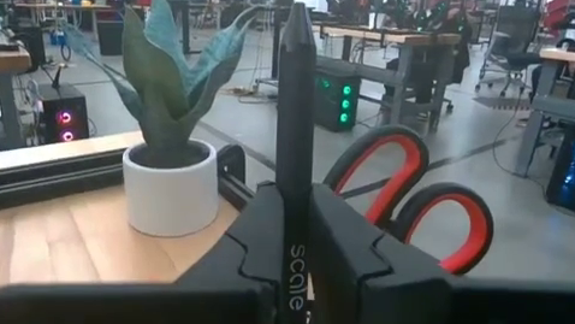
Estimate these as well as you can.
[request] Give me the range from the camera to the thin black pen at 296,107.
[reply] 0.10 metres
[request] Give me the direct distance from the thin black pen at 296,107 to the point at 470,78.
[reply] 5.17 metres
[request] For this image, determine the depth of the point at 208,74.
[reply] 0.38 metres
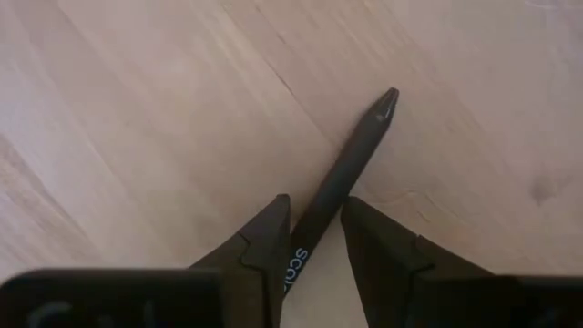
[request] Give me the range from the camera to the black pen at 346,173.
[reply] 0.09 metres
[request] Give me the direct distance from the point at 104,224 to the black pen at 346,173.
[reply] 0.08 metres
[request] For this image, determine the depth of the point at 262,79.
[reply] 0.10 metres
